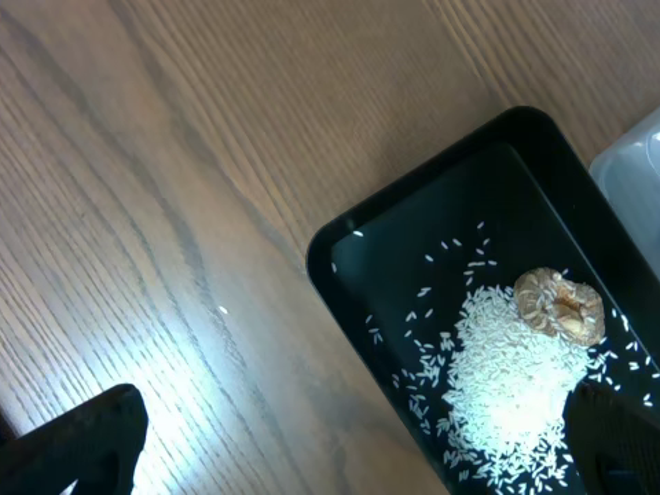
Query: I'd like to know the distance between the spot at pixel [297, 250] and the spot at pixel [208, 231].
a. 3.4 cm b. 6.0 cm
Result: b
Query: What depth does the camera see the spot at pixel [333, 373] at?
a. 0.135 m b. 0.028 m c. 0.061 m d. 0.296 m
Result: d
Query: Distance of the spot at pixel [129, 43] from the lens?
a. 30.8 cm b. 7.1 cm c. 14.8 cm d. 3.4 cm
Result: a
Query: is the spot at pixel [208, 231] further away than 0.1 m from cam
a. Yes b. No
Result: a
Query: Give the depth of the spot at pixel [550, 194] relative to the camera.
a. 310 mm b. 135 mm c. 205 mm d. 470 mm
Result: a
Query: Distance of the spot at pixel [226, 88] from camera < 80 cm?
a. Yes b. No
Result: a
